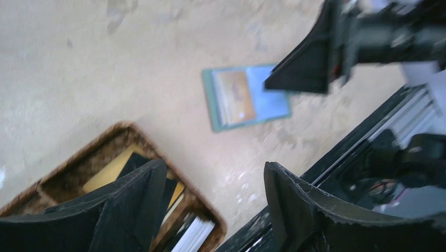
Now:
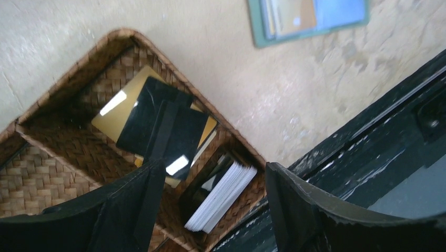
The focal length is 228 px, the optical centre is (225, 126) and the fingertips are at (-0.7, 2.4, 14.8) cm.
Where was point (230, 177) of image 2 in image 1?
[193, 230]
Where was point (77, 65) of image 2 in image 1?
[90, 145]
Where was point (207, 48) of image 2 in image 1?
[179, 132]
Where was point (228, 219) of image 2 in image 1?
out of view
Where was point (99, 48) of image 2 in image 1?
[106, 133]
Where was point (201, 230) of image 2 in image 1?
out of view
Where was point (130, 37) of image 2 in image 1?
[128, 126]
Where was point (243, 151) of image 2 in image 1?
[204, 210]
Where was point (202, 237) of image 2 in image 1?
out of view
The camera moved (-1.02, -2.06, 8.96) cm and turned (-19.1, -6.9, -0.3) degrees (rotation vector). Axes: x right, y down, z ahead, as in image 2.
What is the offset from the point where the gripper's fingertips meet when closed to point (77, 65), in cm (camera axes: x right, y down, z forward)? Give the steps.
In image 1: (90, 145)
Lens distortion: small
Without the rotation = (90, 145) rotated by (19.1, 6.9, 0.3) degrees = (122, 68)
Shift in x = 122 - 77 = 45 px
Pixels from centre = 122 - 225 = -103 px
Depth = (focal length * move right - pixels from centre * move ahead) / shift = (228 * (-1.02) - (-103) * 8.96) / 45 = (-232.56 - (-922.88)) / 45 = 690.32 / 45 = 15.3 cm
Right of the camera ≈ -10.1 cm
Down from the camera ≈ -4.2 cm
Offset = (right, down, depth) - fingertips = (-10.1, -4.2, 15.3) - (-0.7, 2.4, 14.8) = (-9.4, -6.6, 0.5) cm
Between the fingers? no
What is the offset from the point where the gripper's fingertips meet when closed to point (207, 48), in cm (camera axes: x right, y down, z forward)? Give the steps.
In image 1: (179, 132)
Lens distortion: small
Without the rotation = (179, 132) rotated by (19.1, 6.9, 0.3) degrees = (206, 54)
Shift in y = 54 - 48 = 6 px, too small to triangulate
Estimated depth ≈ 25.1 cm
Right of the camera ≈ -2.1 cm
Down from the camera ≈ -8.8 cm
Offset = (right, down, depth) - fingertips = (-2.1, -8.8, 25.1) - (-0.7, 2.4, 14.8) = (-1.4, -11.2, 10.3) cm
Between the fingers? no
